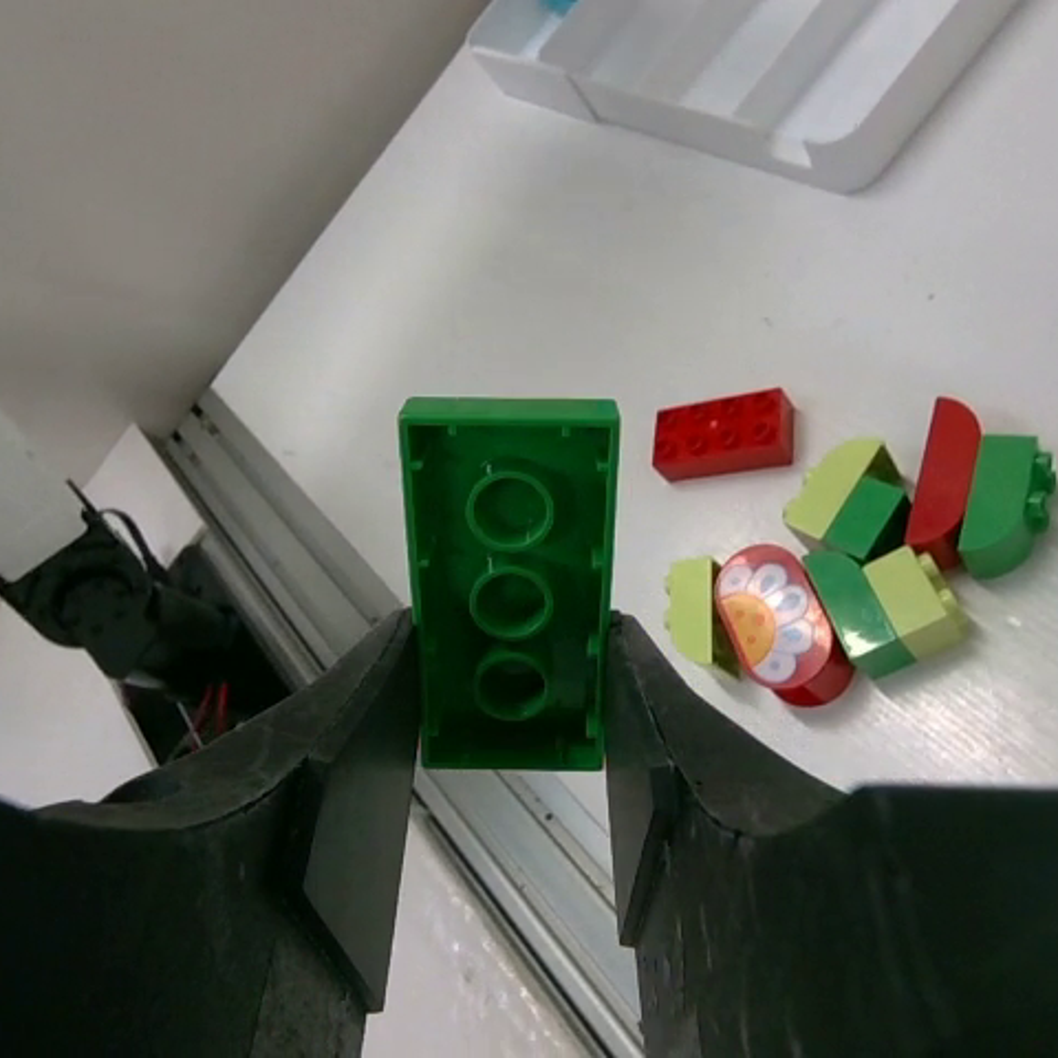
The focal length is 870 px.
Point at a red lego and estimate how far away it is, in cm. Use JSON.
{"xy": [726, 435], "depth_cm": 39.8}
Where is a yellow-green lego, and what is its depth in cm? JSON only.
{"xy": [911, 589], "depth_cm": 31.4}
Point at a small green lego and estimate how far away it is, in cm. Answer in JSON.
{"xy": [510, 479], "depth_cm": 13.0}
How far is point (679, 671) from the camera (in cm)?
38.8
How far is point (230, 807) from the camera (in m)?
0.07
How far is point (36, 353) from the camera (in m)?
0.69
